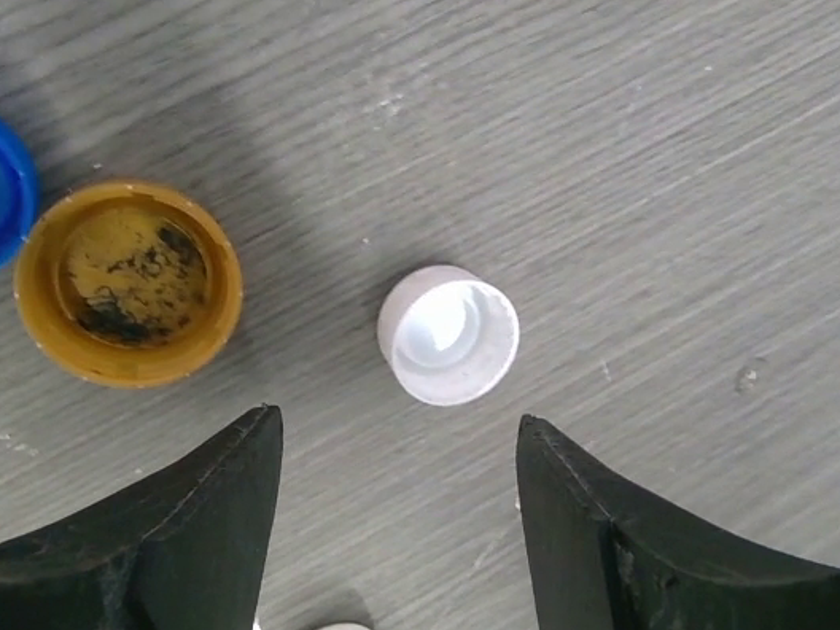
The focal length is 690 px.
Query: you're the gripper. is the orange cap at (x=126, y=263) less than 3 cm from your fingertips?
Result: No
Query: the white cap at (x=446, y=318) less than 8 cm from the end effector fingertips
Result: Yes
